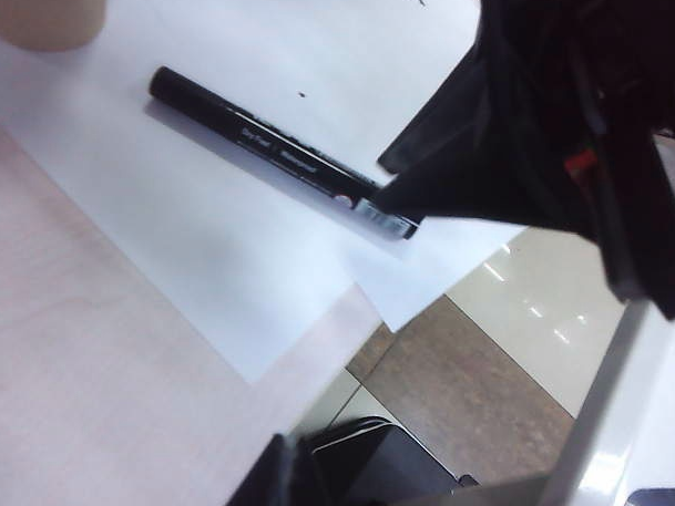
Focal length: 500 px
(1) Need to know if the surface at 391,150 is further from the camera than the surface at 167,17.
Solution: no
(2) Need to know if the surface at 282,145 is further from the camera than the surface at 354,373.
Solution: no
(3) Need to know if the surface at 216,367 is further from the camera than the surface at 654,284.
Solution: yes
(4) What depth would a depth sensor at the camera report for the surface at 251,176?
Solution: 23.5 cm, roughly.
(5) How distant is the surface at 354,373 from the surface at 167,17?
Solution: About 82.0 cm.
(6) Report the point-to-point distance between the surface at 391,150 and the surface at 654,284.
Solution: roughly 12.6 cm
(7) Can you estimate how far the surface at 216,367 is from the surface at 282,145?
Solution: Around 10.2 cm, point to point.
